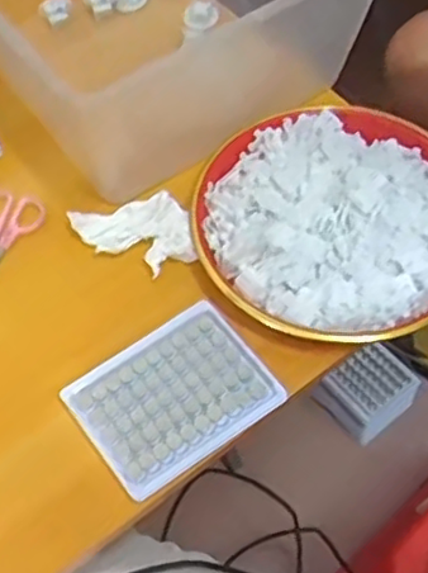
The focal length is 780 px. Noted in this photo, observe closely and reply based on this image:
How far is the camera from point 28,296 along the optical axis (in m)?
0.593

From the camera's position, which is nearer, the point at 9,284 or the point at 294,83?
the point at 9,284

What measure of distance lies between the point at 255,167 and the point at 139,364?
19.2 centimetres

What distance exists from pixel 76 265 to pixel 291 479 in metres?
0.542

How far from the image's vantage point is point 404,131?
0.662m

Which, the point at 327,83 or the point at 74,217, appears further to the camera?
the point at 327,83

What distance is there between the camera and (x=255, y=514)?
1.035 meters

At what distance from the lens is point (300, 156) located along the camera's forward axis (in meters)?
0.643

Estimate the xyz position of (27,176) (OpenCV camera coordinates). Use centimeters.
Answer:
(-16.3, -9.5, 67.4)

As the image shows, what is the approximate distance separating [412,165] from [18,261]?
326 mm

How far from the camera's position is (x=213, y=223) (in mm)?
610

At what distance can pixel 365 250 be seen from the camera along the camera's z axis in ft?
1.968

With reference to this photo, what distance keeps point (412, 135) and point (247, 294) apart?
0.202 m

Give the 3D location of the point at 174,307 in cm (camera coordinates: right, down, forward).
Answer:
(-3.2, 1.7, 61.0)

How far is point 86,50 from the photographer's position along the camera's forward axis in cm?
77.6

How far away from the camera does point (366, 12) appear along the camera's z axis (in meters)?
0.656

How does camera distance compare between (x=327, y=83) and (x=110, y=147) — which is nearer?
(x=110, y=147)

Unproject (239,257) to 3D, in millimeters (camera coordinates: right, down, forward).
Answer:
(19, -21, 591)

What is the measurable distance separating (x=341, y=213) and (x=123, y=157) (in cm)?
17.4

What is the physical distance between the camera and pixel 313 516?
3.336 ft

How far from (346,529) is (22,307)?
2.008ft
